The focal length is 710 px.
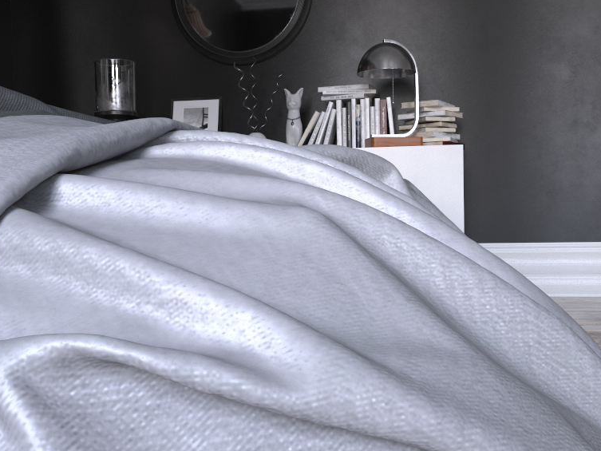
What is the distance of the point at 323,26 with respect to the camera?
4439mm

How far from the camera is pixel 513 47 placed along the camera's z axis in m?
4.25

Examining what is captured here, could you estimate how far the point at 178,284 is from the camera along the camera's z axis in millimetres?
521

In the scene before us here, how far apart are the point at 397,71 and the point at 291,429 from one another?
12.1 ft

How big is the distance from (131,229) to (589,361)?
1.56 ft

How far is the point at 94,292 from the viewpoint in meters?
0.54

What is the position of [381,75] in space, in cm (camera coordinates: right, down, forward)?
(46, -85, 401)

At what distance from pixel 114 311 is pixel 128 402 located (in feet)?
0.28

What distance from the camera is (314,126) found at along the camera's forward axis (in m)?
4.14

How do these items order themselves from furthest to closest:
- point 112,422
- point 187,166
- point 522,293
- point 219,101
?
point 219,101 > point 187,166 > point 522,293 > point 112,422

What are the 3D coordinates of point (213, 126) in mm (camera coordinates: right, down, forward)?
(-553, -630, 4517)

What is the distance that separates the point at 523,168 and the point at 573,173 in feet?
0.96

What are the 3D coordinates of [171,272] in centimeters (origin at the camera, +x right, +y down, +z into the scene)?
(-10, 3, 53)

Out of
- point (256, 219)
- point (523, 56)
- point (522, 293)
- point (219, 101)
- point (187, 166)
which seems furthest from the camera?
point (219, 101)

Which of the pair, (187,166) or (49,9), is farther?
(49,9)

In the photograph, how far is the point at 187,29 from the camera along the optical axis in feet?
14.9

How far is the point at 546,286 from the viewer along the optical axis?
4227mm

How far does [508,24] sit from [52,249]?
13.6 feet

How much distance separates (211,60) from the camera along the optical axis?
180 inches

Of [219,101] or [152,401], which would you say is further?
[219,101]

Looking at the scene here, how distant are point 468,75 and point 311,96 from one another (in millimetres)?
971

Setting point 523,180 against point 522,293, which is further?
point 523,180

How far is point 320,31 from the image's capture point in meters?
4.44
